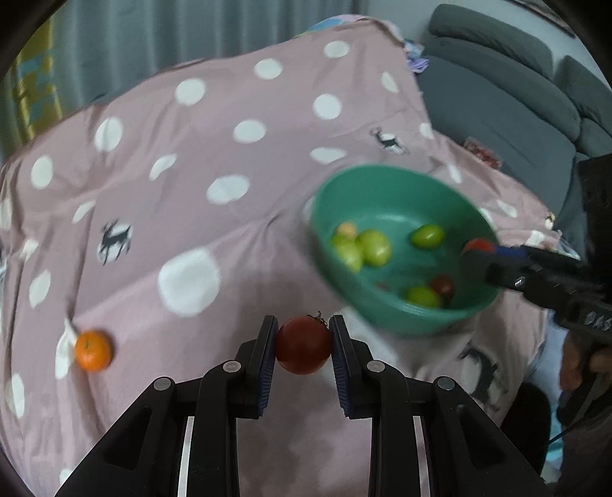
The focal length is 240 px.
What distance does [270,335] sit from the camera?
0.102m

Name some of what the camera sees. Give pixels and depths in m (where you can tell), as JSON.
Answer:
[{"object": "grey sofa", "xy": [516, 95]}, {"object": "orange", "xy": [92, 350]}, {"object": "dark red tomato", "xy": [303, 344], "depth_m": 0.101}, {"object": "green bowl", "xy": [397, 195], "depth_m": 0.284}]

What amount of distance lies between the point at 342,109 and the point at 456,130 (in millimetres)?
346

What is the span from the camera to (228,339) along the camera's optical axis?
8.02 inches

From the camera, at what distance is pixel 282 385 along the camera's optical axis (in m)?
0.178

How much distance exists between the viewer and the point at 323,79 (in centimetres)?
46.0

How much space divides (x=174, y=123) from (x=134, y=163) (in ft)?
0.395

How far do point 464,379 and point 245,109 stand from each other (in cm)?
60.7

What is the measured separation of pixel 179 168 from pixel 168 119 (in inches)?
5.55

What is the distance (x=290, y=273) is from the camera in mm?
225

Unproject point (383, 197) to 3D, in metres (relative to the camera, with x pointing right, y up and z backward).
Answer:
(0.104, 0.083, -0.286)

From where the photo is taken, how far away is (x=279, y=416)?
161 millimetres

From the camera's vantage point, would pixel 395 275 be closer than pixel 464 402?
No

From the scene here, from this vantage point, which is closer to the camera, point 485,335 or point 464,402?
point 464,402

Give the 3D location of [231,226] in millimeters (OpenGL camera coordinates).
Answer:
(-94, 45, -293)

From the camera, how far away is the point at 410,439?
44 millimetres

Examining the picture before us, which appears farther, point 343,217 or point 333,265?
point 343,217

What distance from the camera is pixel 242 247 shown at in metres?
0.246
